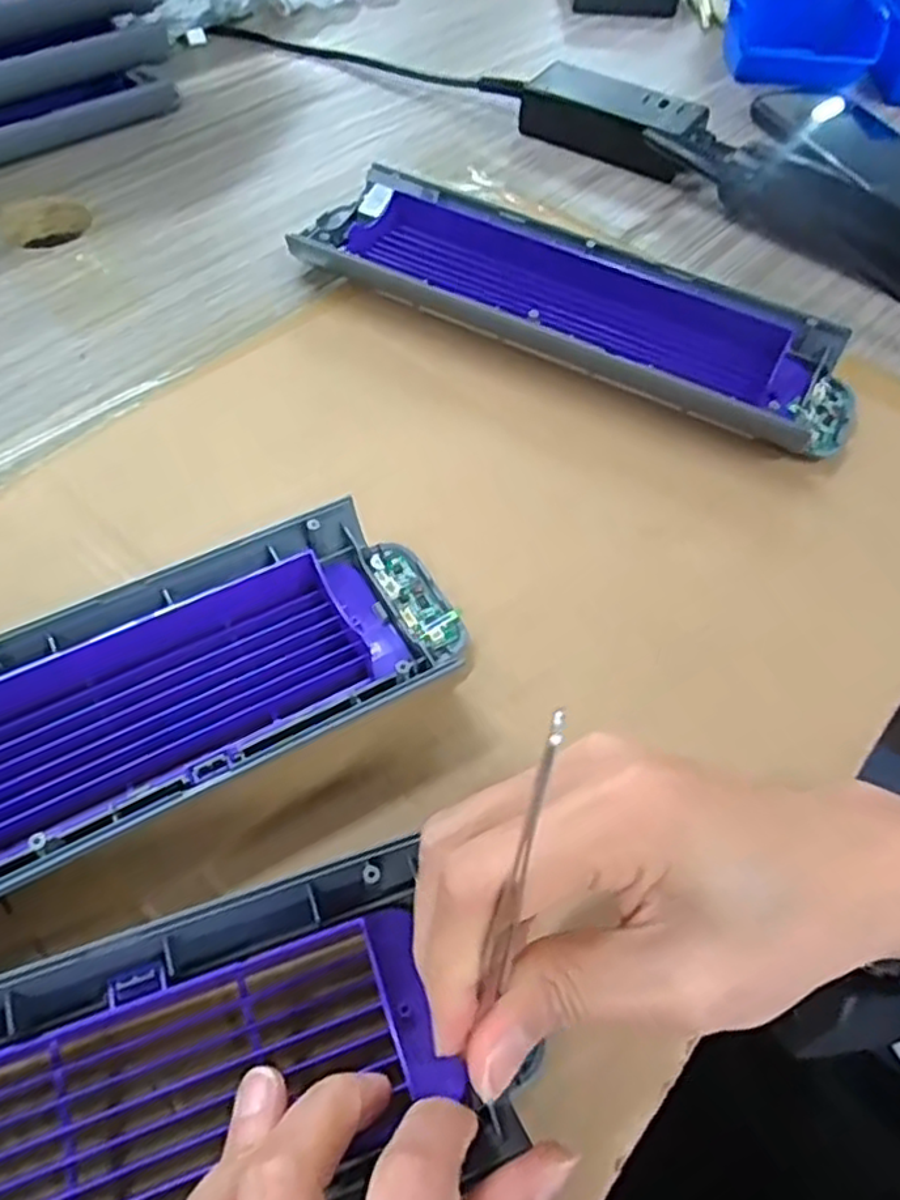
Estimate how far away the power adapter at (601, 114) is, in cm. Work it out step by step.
Endpoints: (531, 79), (702, 133)
Physical span ≈ 12.1 cm
Span in the image = √((702 - 531)² + (133 - 79)²) = 179 px
Focal length ≈ 790 px
Distance from the camera = focal length · physical span / span in the image = 790 · 12.1 / 179 = 53.4 cm
